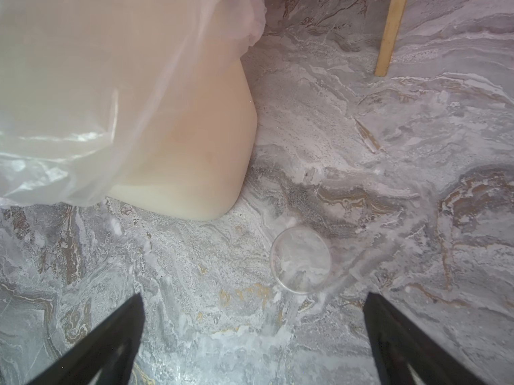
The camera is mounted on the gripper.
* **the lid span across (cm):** 7
